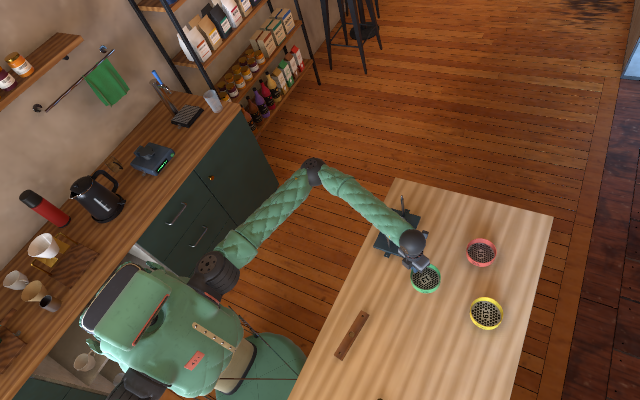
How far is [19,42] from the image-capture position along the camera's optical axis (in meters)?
1.83

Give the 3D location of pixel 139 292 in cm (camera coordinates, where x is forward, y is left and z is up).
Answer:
(107.5, 50.1, -25.7)

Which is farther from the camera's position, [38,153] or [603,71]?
[603,71]

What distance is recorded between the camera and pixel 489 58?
342.3 centimetres

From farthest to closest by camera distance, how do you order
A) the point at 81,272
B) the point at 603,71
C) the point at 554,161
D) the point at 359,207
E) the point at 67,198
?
the point at 603,71 > the point at 554,161 > the point at 67,198 > the point at 81,272 > the point at 359,207

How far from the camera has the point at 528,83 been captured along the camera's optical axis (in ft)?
10.35

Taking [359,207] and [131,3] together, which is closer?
[359,207]

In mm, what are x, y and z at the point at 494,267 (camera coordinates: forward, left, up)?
(1508, -680, -263)

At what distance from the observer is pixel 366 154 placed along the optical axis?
10.219 ft

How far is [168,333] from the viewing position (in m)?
1.21

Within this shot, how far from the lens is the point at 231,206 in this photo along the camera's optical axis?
257.5cm

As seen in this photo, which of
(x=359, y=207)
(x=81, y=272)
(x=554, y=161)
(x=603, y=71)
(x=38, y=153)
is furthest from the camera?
(x=603, y=71)

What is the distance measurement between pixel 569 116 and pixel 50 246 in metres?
3.37

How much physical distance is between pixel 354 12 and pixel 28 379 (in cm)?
322.1

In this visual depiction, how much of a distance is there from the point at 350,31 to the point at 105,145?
2828mm

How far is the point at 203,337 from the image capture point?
1.33m

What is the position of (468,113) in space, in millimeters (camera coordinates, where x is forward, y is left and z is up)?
(3114, -1195, 696)

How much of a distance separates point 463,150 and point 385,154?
58.2 centimetres

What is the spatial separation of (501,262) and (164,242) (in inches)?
66.70

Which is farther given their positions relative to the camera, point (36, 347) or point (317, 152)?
point (317, 152)

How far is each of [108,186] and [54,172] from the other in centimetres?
27.5

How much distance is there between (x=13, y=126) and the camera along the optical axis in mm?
1899

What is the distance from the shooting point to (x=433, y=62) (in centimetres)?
356.3
